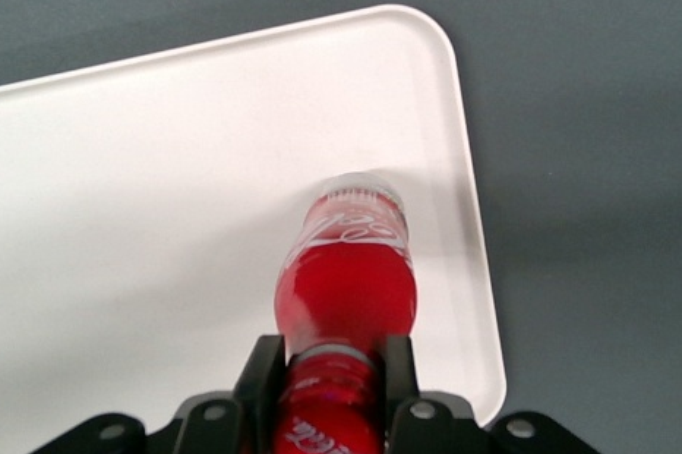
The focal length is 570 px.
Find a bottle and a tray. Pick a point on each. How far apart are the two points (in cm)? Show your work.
Bottle: pixel (347, 290), depth ≈ 18.6 cm
Tray: pixel (94, 223), depth ≈ 33.6 cm
Difference in the image plane ≈ 15.6 cm
Depth difference = 33.6 - 18.6 = 15.0 cm
Total distance = sqrt(difference in the image plane^2 + depth difference^2) = sqrt(15.6^2 + 15.0^2) = 21.6 cm
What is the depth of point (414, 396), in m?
0.12
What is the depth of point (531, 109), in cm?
31.5
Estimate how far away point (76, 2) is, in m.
0.31
